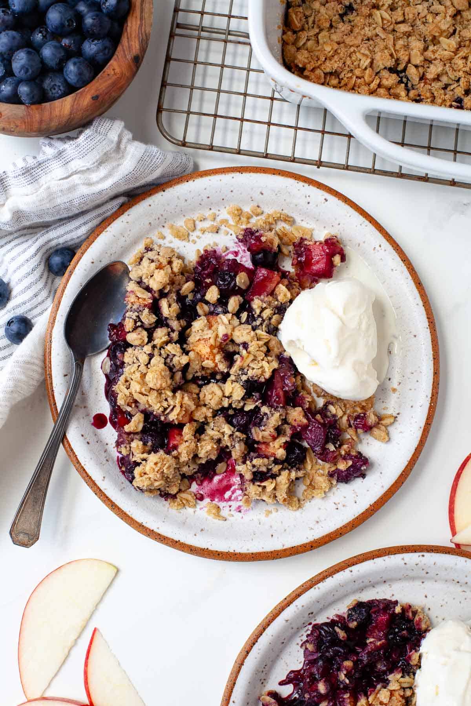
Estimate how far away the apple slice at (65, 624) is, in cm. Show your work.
Edge pixels: (107, 562), (26, 698)
True size across the view ≈ 8.6 cm
Size in pixels = sqrt((107 - 26)^2 + (698 - 562)^2) = 158 px
Focal length ≈ 1640 px
Distance from the camera = focal length * true size / size in pixels = 1640 * 8.6 / 158 = 89.3 cm
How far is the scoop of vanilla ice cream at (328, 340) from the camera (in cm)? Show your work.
Edge pixels: (342, 280), (343, 399)
True size across the view ≈ 6.3 cm
Size in pixels = sqrt((343 - 342)^2 + (399 - 280)^2) = 119 px
Distance from the camera = focal length * true size / size in pixels = 1640 * 6.3 / 119 = 86.8 cm
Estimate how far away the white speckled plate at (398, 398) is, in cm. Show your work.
Edge pixels: (44, 364), (439, 364)
True size across the view ≈ 21.2 cm
Size in pixels = 439 - 44 = 395 px
Distance from the camera = focal length * true size / size in pixels = 1640 * 21.2 / 395 = 88.0 cm
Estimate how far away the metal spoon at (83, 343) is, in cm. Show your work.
Edge pixels: (119, 260), (13, 543)
True size across the view ≈ 16.2 cm
Size in pixels = sqrt((119 - 13)^2 + (543 - 260)^2) = 302 px
Distance from the camera = focal length * true size / size in pixels = 1640 * 16.2 / 302 = 88.0 cm
